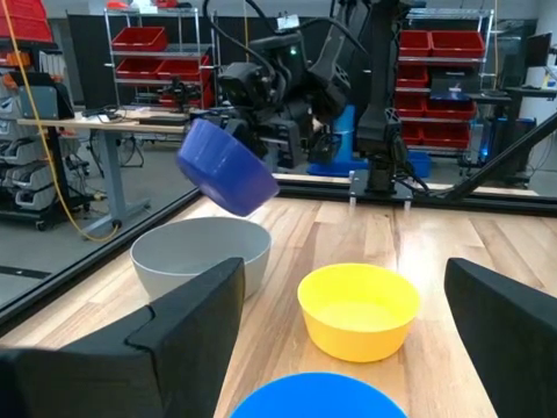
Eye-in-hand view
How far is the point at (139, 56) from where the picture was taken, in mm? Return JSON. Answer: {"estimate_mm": 3770}
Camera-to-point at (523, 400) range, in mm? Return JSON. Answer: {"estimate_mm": 69}
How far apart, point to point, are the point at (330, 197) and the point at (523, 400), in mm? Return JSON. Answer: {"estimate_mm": 708}
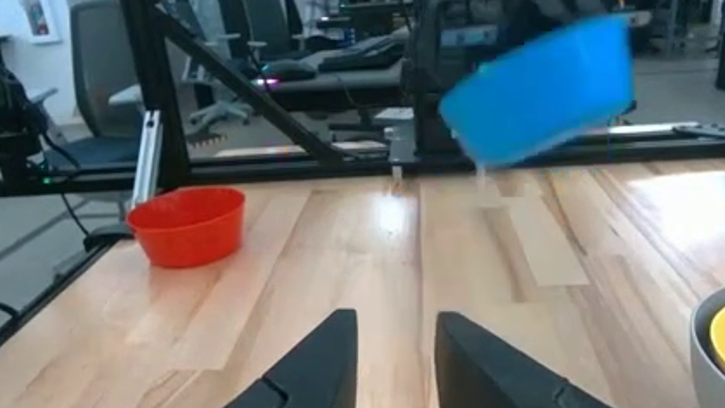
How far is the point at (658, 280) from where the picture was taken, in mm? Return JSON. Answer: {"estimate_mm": 449}
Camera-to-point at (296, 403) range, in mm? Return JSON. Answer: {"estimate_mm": 66}
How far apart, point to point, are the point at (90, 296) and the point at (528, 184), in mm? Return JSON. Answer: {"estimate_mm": 490}
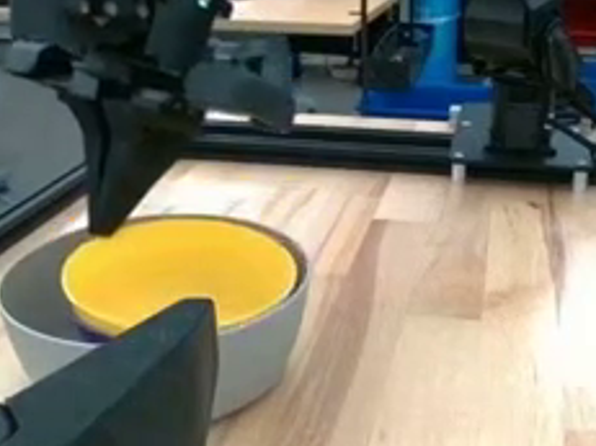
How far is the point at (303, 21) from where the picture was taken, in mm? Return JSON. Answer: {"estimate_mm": 2040}
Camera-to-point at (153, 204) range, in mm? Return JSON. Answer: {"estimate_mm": 697}
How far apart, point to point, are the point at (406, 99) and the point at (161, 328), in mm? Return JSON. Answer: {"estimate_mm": 2284}
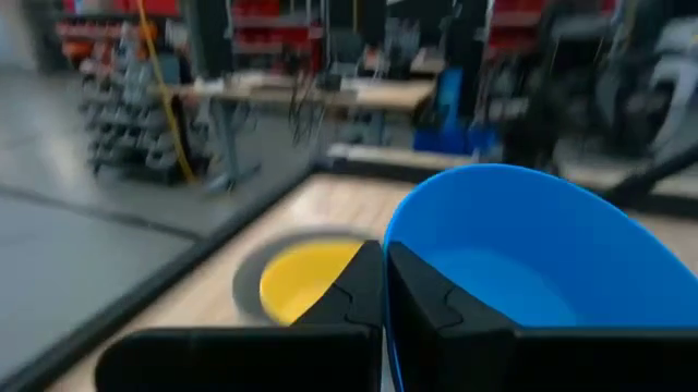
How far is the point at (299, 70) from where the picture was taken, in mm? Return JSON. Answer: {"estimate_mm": 2801}
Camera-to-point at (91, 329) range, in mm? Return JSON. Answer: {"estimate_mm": 308}
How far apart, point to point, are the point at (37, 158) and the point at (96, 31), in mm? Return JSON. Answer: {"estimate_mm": 1588}
